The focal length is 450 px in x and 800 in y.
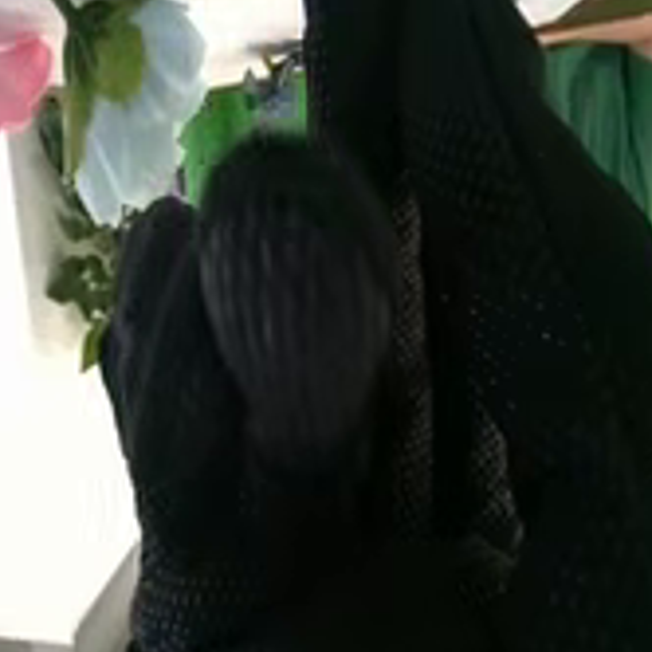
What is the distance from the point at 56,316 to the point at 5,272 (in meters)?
0.331

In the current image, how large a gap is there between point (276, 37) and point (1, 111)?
0.123m

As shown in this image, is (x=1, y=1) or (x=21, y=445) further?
(x=21, y=445)

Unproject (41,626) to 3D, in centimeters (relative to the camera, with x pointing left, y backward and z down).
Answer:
(205.3, -327.4, 121.6)

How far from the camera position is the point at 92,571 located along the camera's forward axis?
3.325 metres

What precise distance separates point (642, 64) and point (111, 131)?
872 mm

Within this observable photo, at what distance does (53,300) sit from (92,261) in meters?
0.283

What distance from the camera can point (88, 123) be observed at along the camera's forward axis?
0.124 m

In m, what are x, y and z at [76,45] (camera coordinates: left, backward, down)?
(0.070, -0.123, -0.044)

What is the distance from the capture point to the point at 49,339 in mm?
3018

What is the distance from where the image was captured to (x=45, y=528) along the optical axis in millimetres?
3161

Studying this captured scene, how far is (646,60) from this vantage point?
0.720 metres

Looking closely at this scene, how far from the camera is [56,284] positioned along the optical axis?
305.1 centimetres

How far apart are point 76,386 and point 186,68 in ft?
11.249

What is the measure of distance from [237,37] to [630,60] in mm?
774

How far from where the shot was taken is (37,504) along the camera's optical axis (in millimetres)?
3123

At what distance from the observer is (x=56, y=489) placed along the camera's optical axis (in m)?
3.147

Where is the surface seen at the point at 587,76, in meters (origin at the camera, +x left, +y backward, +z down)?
(-0.446, -0.734, -0.240)

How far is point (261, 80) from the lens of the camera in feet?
0.867
